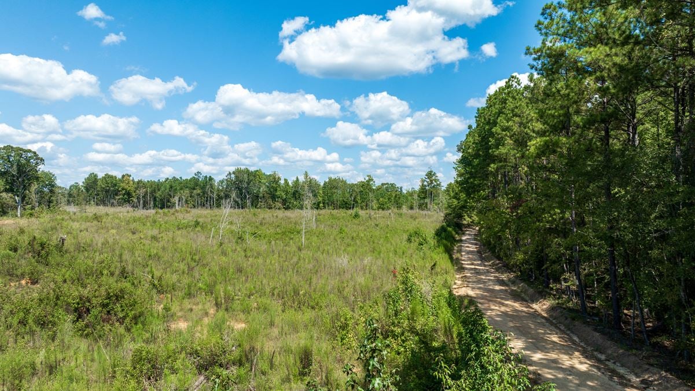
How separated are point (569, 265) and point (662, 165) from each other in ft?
29.0

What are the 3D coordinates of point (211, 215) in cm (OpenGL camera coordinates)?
(-1884, -281, -4259)

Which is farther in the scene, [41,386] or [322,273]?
[322,273]

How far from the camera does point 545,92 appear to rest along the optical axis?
11742 mm

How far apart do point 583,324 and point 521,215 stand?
21.0 feet

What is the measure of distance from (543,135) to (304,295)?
1304 cm

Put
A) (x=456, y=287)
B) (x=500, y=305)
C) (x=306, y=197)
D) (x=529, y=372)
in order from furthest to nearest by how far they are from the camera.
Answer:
1. (x=306, y=197)
2. (x=456, y=287)
3. (x=500, y=305)
4. (x=529, y=372)

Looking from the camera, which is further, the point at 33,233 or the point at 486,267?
the point at 486,267

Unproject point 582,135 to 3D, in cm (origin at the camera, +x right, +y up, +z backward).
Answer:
(836, 214, -1095)

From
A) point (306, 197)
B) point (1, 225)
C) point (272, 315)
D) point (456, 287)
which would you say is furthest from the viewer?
point (306, 197)

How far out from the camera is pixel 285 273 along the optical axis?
53.3ft

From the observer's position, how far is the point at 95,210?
46.6 m

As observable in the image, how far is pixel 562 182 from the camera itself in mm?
11031

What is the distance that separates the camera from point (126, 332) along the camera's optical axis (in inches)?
378

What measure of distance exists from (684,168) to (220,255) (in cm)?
2051

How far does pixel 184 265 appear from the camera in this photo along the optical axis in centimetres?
1619

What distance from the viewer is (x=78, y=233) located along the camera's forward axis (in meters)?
20.4

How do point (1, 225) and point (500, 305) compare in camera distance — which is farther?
point (1, 225)

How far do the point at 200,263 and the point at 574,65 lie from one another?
18.8m

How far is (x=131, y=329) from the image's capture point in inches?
390

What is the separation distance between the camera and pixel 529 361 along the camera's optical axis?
8188mm

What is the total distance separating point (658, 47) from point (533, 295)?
11.3m

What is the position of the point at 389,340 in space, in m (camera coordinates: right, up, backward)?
(1.11, -3.81, -8.09)
